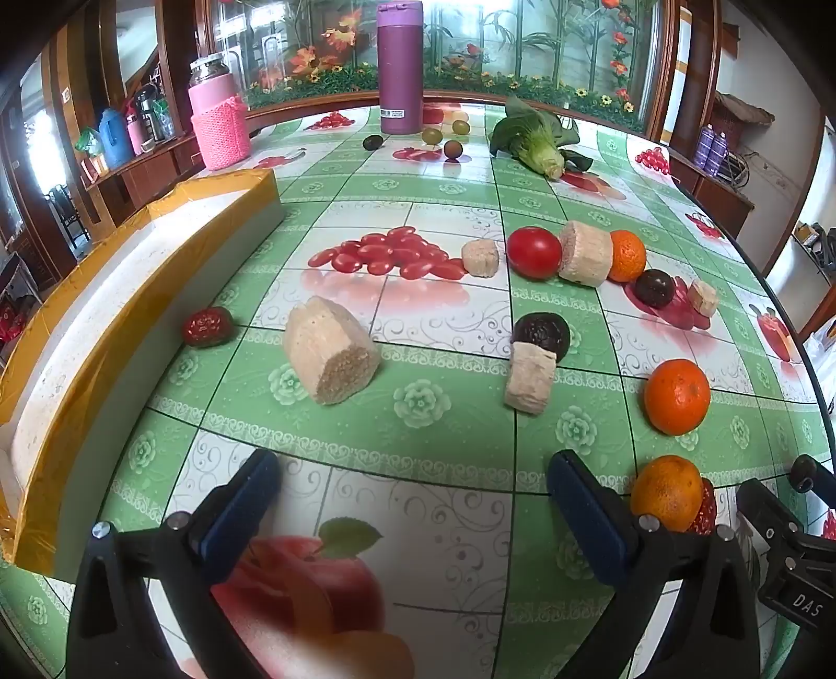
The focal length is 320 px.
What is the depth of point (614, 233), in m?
0.164
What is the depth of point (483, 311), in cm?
15.8
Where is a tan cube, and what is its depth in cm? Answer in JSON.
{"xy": [329, 350], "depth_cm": 10.8}
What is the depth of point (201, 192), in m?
0.206
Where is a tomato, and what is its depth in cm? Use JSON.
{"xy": [535, 250], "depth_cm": 15.6}
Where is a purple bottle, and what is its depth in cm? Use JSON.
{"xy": [405, 104], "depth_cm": 33.7}
